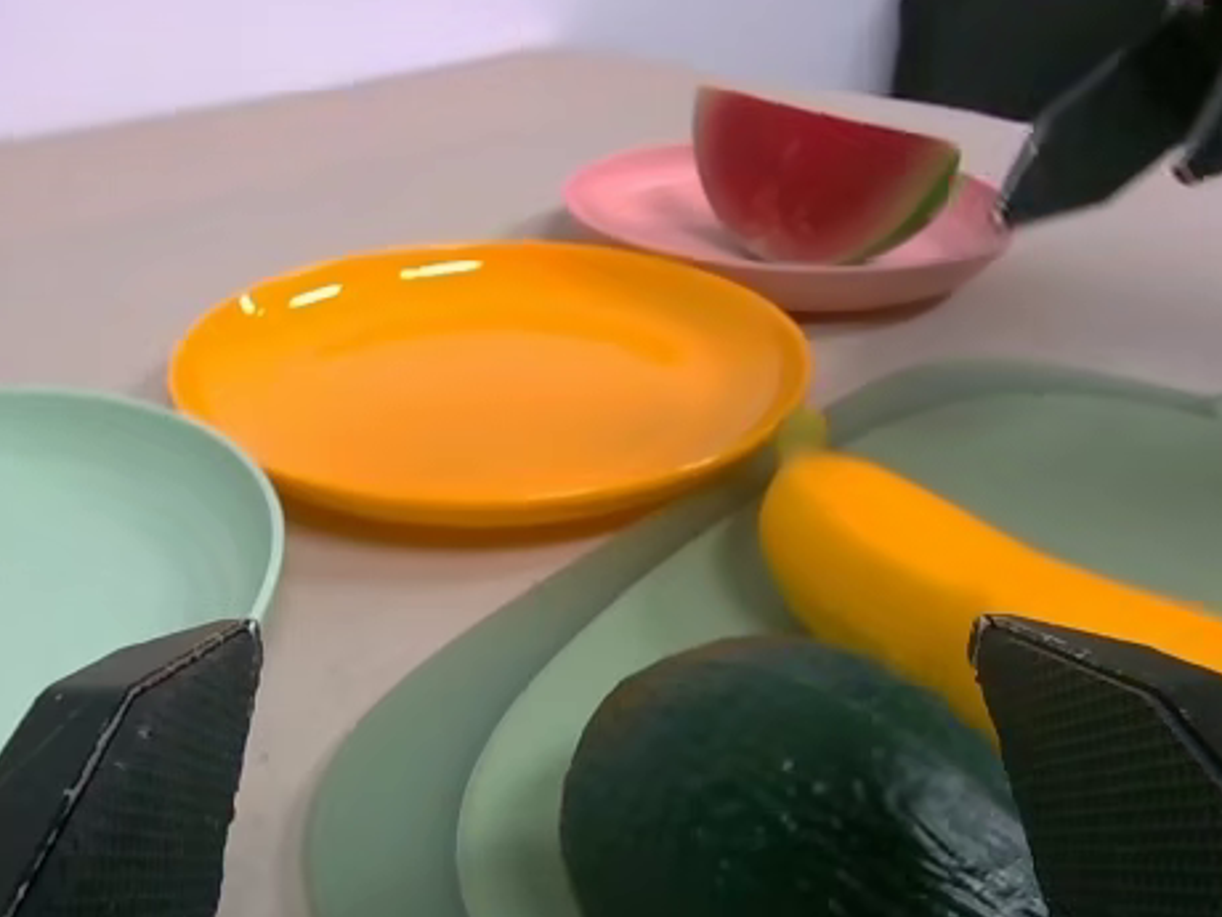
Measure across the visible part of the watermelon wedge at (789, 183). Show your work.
Actual size: about 9.1 cm
Endpoints: (695, 162), (934, 217)
Apparent size = sqrt((934 - 695)^2 + (217 - 162)^2) = 245 px
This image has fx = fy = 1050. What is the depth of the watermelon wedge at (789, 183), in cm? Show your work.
Distance from the camera = focal length * actual size / apparent size = 1050 * 9.1 / 245 = 39.0 cm
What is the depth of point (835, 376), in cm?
32.6
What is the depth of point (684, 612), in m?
0.22
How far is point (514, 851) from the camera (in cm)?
15.5
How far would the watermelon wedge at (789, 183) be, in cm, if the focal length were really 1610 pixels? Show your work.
Distance from the camera = focal length * actual size / apparent size = 1610 * 9.1 / 245 = 59.8 cm
